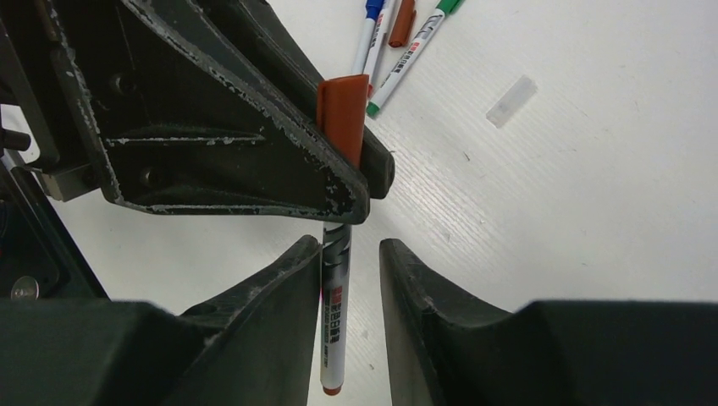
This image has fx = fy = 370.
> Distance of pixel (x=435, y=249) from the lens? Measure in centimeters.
Approx. 26.8 cm.
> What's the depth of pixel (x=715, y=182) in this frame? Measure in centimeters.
Approx. 23.7 cm.
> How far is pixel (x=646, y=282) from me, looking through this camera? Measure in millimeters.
Approx. 236 mm.
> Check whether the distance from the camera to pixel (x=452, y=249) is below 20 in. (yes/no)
Yes.
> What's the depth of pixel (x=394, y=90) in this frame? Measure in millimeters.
Approx. 292 mm.
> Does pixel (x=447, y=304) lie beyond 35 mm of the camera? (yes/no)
Yes.
